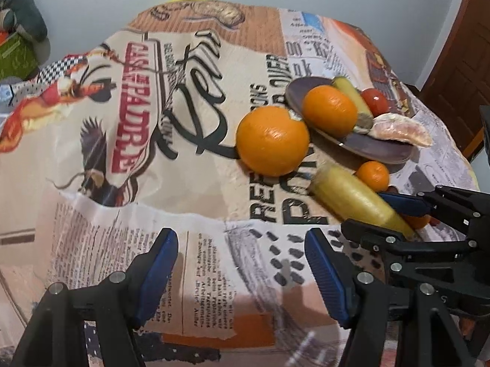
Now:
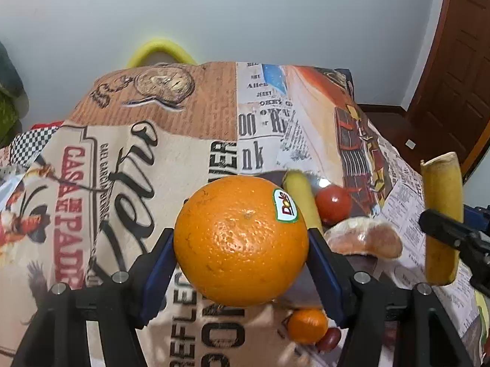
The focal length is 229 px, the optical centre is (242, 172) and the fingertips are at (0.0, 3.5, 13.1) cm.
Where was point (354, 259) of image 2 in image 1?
[395, 145]
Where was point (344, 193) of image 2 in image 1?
[382, 97]
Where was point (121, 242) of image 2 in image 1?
[195, 103]
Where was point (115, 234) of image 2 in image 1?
[191, 95]
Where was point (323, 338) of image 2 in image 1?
[387, 189]
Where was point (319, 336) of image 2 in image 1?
[384, 188]
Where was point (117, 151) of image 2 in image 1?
[183, 47]
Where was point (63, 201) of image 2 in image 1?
[130, 75]
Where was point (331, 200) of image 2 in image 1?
[373, 98]
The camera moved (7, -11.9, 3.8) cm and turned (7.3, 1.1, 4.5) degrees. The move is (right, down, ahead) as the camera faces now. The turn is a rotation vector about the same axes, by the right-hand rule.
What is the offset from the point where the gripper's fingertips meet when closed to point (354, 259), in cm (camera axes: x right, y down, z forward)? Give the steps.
In image 1: (395, 145)
Lens distortion: too large to triangulate
Depth: about 22.5 cm
Right of the camera: about 12.9 cm
Down from the camera: about 9.9 cm
From the fingertips = (right, down, depth) - fingertips = (12.9, 9.9, 22.5) - (0.0, 3.5, 13.1) = (12.9, 6.4, 9.4) cm
Is that point where the fingertips would close? no
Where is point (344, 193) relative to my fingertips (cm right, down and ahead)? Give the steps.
In image 1: (382, 97)
Lens distortion: too large to triangulate
Depth: about 25.9 cm
Right of the camera: about 12.5 cm
Down from the camera: about 2.6 cm
From the fingertips = (right, down, depth) - fingertips = (12.5, 2.6, 25.9) - (0.0, 3.5, 13.1) = (12.5, -0.9, 12.8) cm
Is that point where the fingertips would close? no
